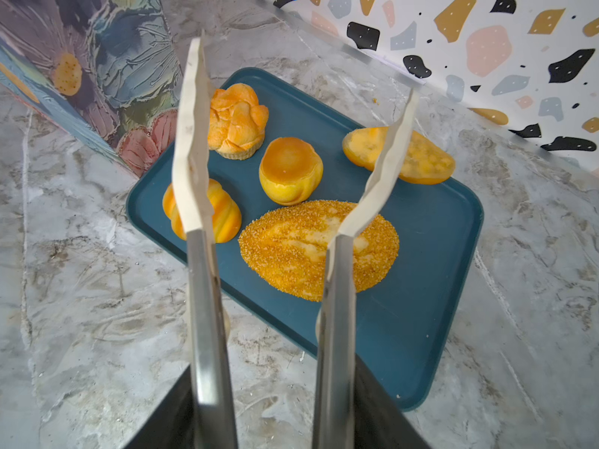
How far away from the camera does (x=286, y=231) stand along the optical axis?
0.246m

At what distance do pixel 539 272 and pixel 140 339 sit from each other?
475 mm

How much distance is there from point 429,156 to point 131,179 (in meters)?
0.364

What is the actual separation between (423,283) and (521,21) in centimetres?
32.8

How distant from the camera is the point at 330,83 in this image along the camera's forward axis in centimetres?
39.3

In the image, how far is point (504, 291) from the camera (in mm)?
330

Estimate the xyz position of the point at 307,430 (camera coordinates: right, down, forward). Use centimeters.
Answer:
(0.6, 18.9, 25.0)

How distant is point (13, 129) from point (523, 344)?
0.669 metres

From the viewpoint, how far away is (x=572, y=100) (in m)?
0.377

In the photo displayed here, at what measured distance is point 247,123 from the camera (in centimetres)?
28.4

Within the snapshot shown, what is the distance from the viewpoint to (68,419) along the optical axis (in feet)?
0.716

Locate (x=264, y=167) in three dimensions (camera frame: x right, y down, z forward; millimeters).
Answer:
(-39, -57, 265)

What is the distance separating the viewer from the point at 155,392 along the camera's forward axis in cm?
23.7

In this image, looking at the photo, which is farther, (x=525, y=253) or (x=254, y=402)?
(x=525, y=253)

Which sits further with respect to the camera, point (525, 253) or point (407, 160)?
point (525, 253)

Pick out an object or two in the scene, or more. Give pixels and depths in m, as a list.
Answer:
- dark blue tray (428, 253): 0.324 m

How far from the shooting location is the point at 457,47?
38.8 centimetres

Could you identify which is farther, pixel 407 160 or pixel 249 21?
pixel 249 21
